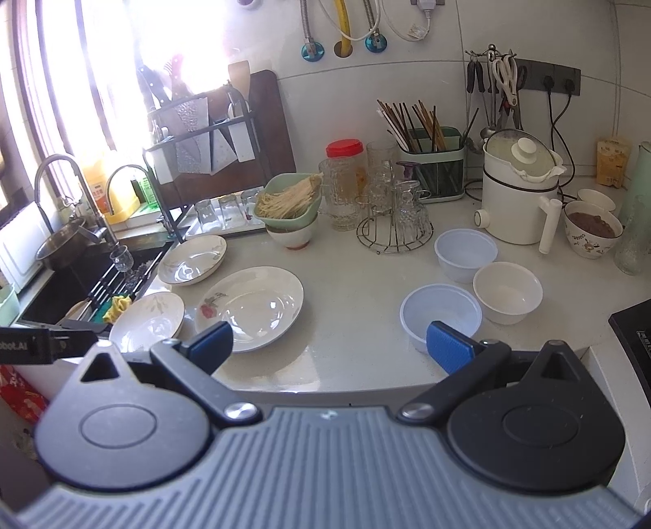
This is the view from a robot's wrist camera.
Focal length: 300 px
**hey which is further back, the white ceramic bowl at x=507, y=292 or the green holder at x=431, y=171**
Farther: the green holder

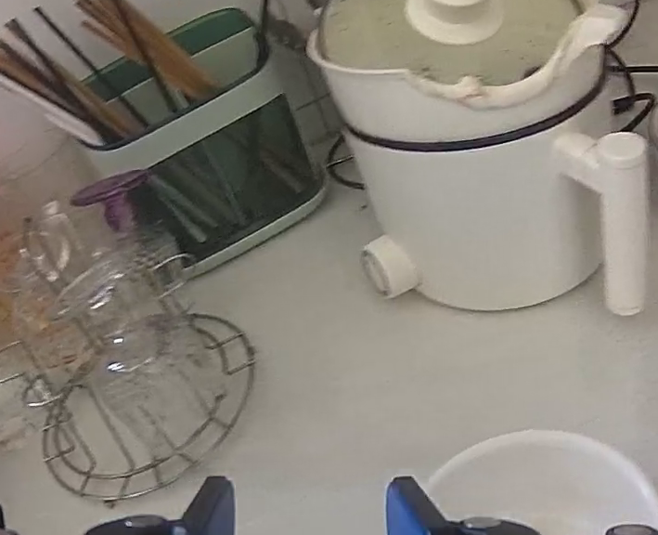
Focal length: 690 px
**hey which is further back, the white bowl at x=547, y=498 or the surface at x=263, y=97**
Farther: the surface at x=263, y=97

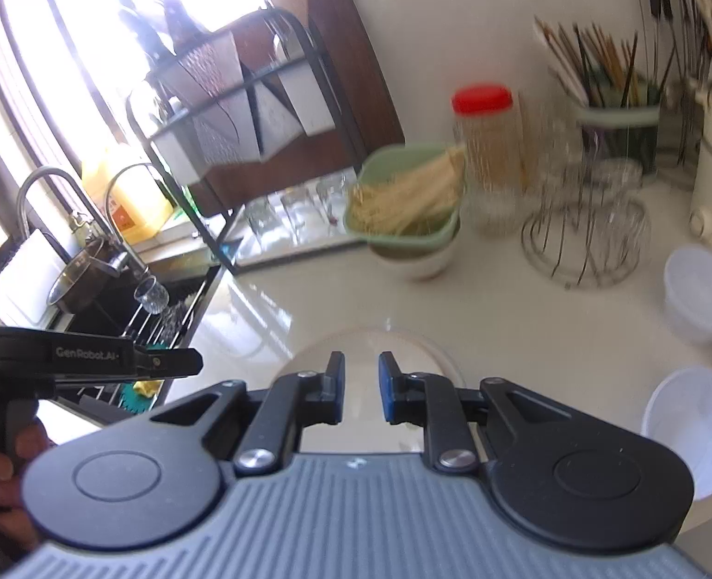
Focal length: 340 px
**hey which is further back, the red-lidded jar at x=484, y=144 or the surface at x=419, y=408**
Farther: the red-lidded jar at x=484, y=144

